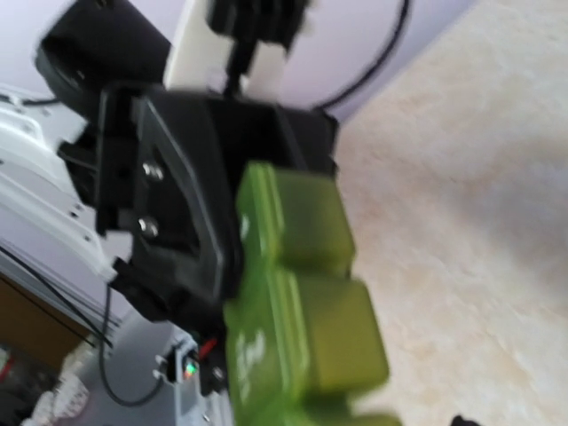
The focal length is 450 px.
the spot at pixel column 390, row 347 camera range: 34 cm
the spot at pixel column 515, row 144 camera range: 38 cm
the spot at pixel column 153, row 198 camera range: 15 cm
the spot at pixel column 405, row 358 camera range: 33 cm
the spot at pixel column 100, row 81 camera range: 21 cm
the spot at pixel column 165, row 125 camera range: 14 cm
